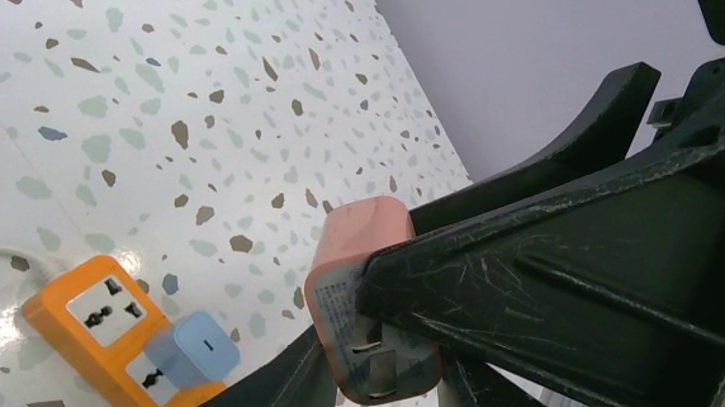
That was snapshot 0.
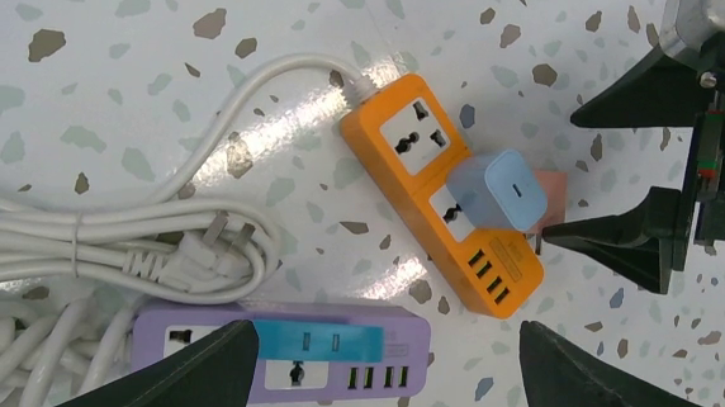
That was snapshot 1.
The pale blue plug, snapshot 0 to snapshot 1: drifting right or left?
right
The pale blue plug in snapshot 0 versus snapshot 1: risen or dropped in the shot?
dropped
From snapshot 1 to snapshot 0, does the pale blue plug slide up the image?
no
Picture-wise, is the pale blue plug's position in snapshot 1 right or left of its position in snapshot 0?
right
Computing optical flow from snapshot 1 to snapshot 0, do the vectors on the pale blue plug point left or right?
left
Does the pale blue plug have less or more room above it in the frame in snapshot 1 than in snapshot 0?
less
